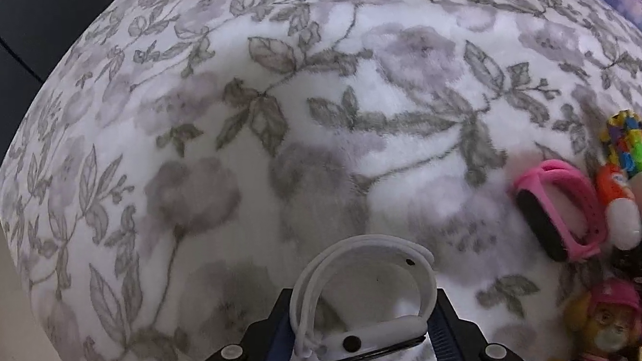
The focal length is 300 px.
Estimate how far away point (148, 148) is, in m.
0.154
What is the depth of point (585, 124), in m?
0.159
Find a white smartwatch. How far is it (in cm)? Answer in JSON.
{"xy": [354, 346], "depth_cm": 8.9}
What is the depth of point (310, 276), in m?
0.112
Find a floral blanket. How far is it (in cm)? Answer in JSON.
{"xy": [314, 77], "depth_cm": 16.3}
